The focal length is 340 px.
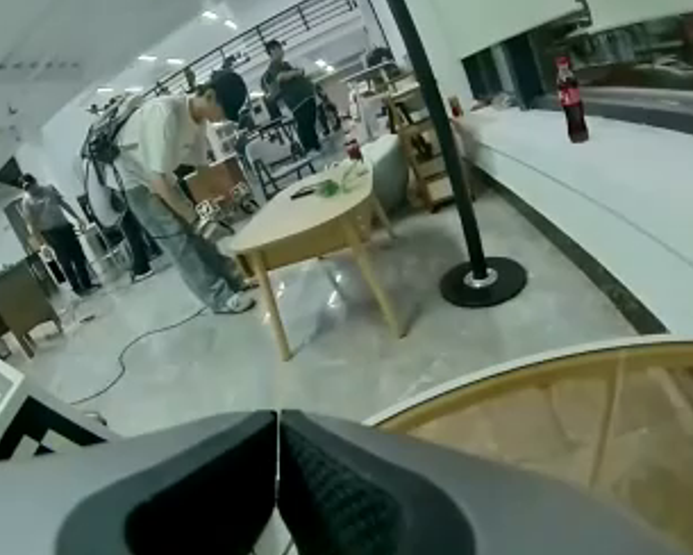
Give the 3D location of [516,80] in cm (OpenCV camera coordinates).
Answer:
(87.8, -94.7, 151.4)

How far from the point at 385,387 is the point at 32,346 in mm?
3248

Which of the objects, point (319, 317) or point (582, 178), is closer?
point (582, 178)

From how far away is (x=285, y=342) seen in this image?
1188mm

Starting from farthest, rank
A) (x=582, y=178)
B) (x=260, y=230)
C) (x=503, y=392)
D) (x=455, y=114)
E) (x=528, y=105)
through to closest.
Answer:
(x=455, y=114) > (x=528, y=105) > (x=260, y=230) > (x=582, y=178) > (x=503, y=392)

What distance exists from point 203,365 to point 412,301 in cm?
88.2

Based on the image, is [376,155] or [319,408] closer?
[319,408]

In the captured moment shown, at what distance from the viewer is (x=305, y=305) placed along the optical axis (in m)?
1.53

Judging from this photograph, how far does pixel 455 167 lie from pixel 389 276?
60.6 centimetres

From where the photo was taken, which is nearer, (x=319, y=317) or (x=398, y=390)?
(x=398, y=390)

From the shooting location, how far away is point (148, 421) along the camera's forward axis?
1.10m

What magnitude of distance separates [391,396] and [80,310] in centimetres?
341.5

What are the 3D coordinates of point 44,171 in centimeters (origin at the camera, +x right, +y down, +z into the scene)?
(-386.0, -132.9, 327.6)

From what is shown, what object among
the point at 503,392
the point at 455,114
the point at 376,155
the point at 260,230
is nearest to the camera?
the point at 503,392

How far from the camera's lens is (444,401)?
0.29 meters

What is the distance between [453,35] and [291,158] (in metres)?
1.77

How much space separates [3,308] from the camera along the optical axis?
2.02 metres

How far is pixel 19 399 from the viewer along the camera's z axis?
4.49 inches

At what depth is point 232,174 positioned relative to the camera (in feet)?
12.02

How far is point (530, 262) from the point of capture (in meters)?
1.20

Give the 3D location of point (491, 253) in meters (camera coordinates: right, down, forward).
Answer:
(0.581, -0.089, 1.357)

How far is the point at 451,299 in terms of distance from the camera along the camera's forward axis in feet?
3.83

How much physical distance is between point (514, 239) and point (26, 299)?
3.57m
